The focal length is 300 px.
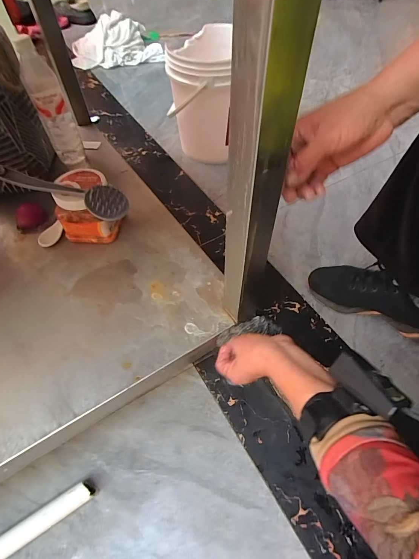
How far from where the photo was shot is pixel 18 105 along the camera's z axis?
613 millimetres

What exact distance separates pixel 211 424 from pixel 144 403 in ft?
0.444

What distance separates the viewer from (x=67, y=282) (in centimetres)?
51.3

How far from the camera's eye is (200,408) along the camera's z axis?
56.6cm

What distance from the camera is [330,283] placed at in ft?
2.002

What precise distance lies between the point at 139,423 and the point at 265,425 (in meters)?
0.236

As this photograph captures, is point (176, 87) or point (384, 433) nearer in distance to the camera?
point (384, 433)

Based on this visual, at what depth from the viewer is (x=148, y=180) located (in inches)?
36.27

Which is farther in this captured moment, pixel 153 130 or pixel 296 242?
pixel 153 130

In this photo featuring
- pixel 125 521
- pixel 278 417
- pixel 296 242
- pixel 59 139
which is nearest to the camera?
pixel 125 521

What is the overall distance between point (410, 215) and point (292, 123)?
1.064ft

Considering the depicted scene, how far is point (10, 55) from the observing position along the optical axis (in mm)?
610

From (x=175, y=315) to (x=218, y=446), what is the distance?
0.854 ft

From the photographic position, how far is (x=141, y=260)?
541mm

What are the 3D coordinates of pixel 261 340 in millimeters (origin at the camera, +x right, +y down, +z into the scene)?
(67, 79, 380)

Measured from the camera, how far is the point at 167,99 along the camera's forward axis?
49.82 inches

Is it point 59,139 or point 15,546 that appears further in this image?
point 59,139

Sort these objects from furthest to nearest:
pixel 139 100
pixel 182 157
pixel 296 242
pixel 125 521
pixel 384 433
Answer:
1. pixel 139 100
2. pixel 182 157
3. pixel 296 242
4. pixel 125 521
5. pixel 384 433

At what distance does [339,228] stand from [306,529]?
650mm

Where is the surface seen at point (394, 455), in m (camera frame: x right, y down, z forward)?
(0.154, 0.147, 0.242)

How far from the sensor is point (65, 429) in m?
0.377

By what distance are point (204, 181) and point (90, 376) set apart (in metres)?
0.678

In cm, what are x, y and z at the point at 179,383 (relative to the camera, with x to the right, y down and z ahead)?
(-6.1, 21.2, 59.4)
